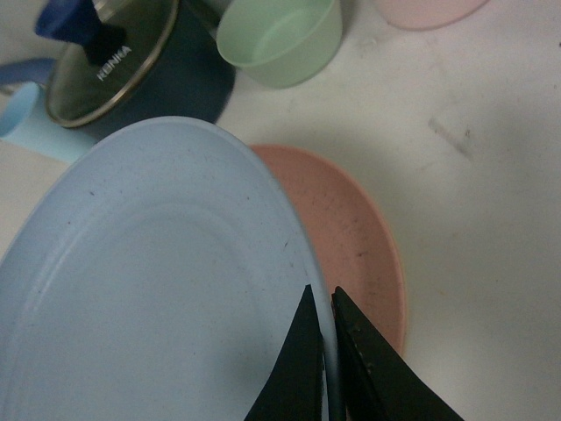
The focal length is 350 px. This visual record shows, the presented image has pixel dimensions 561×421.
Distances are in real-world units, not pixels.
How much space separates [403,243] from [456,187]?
48mm

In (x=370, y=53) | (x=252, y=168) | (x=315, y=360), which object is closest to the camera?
(x=315, y=360)

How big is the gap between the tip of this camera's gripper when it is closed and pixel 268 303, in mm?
26

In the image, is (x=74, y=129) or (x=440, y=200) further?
(x=74, y=129)

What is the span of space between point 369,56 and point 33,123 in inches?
13.50

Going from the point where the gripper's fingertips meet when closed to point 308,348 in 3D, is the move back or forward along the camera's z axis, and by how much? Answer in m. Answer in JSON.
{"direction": "back", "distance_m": 0.027}

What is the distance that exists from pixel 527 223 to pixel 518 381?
0.084m

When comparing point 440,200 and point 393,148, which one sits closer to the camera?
point 440,200

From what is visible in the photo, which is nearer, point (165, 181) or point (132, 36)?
point (165, 181)

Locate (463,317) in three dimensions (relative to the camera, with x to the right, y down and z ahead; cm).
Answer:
(10.1, 5.7, 19.2)

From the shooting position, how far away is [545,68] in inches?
8.56

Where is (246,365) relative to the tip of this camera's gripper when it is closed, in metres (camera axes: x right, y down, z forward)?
(-0.020, 0.029, 0.020)

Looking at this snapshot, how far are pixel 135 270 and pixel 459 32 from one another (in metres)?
0.275

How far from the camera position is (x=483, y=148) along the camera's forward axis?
0.716 feet

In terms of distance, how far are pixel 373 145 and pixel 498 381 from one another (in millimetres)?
164

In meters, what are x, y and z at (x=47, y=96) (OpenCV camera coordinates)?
(-0.228, -0.115, 0.338)

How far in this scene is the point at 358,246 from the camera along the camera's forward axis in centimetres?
21.7

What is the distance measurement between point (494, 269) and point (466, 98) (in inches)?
4.62

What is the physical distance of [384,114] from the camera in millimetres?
263

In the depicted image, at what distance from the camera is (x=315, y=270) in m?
0.086

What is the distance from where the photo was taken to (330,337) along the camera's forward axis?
0.081 m

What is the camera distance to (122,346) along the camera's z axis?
6.05 inches

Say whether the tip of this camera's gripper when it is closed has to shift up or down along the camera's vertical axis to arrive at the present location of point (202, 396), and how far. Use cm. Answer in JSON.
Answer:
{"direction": "down", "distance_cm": 4.3}

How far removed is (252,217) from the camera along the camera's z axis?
0.130 meters

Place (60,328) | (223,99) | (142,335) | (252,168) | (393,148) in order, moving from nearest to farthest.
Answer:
(252,168), (142,335), (60,328), (393,148), (223,99)

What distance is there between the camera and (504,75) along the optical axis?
0.228 meters

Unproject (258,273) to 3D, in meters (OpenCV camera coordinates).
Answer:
(-0.008, 0.021, 0.127)
